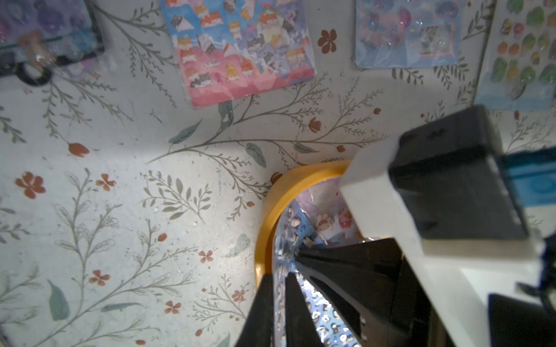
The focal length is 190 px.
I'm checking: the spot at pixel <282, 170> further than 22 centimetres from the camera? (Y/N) N.
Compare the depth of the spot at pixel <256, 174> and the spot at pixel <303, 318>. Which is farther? spot at pixel <256, 174>
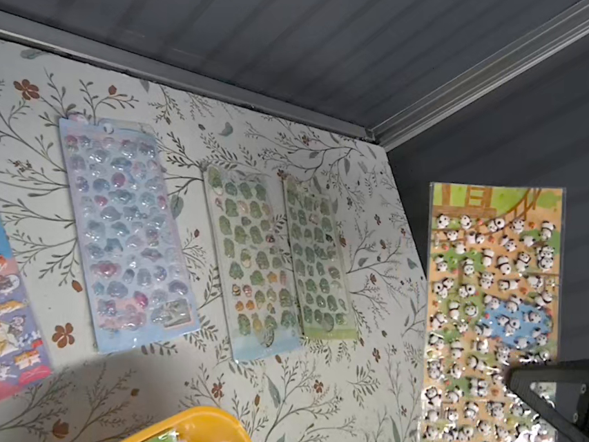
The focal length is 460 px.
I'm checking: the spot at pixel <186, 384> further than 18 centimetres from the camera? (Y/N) Y.
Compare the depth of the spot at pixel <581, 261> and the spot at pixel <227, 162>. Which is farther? spot at pixel <581, 261>
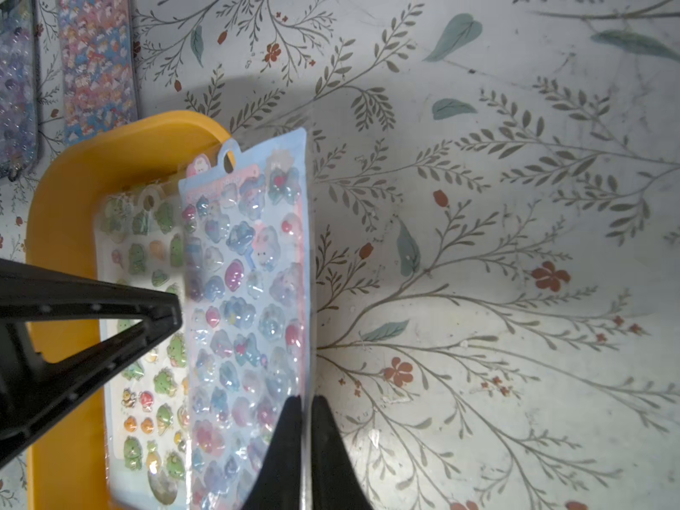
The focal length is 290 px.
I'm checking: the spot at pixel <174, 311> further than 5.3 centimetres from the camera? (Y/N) Y.
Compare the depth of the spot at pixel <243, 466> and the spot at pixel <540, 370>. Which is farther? spot at pixel <540, 370>
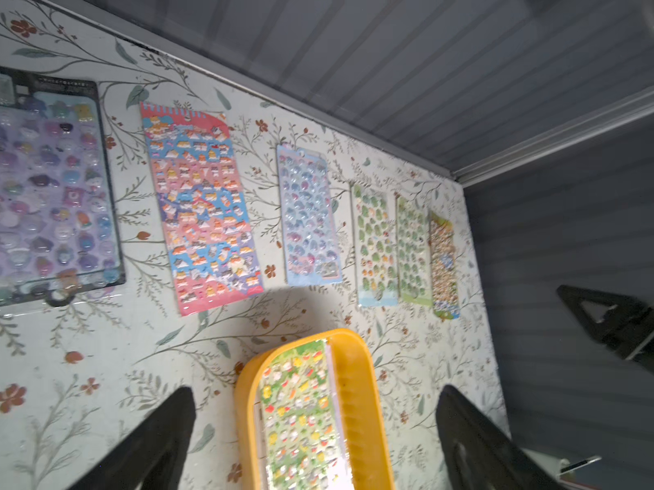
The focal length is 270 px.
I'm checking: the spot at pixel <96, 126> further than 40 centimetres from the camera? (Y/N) N.
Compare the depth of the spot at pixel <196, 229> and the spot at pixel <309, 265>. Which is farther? spot at pixel <309, 265>
